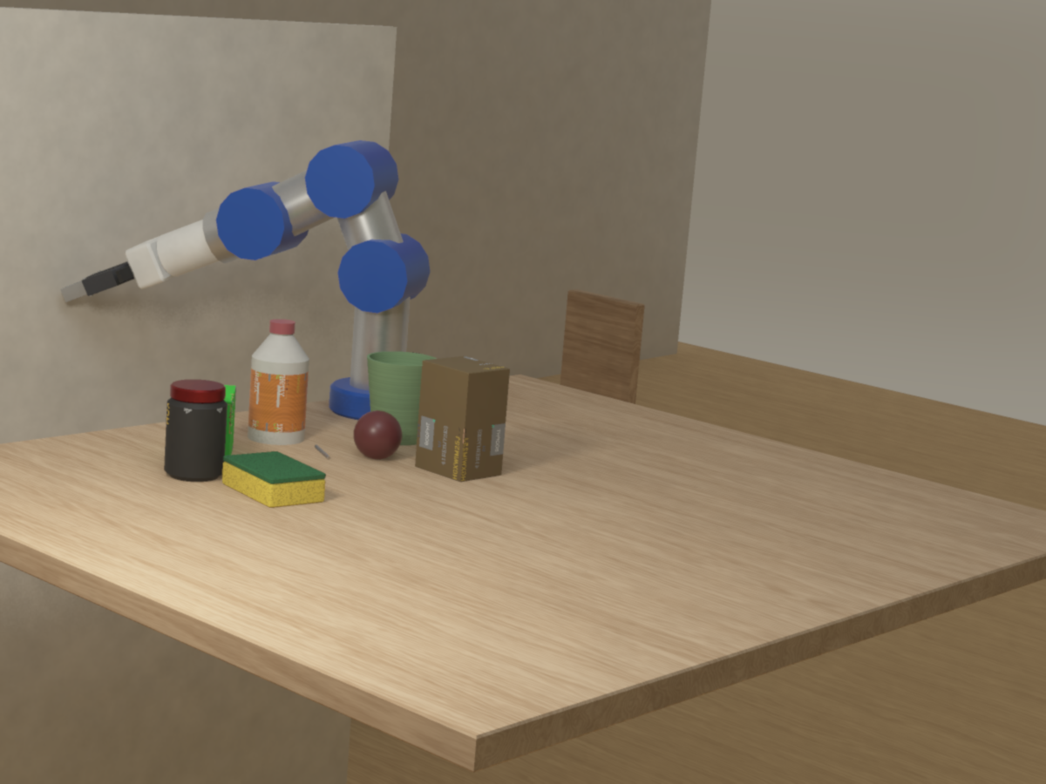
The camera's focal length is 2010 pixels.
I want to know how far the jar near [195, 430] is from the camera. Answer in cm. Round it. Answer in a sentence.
The jar near [195, 430] appears at a camera distance of 215 cm.

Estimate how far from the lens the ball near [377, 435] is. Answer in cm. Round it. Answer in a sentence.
Relative to the camera, the ball near [377, 435] sits at a depth of 231 cm.

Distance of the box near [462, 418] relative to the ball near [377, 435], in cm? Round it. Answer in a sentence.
The segment joining the ball near [377, 435] and the box near [462, 418] has a length of 11 cm.

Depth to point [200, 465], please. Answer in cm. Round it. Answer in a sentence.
Seen from the camera, point [200, 465] lies at a depth of 216 cm.

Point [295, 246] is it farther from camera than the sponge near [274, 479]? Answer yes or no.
Yes.

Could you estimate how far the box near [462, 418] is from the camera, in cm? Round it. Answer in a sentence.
Along the camera's viewing axis, the box near [462, 418] is 225 cm out.

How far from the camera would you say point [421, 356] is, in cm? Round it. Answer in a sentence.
Point [421, 356] appears at a camera distance of 246 cm.

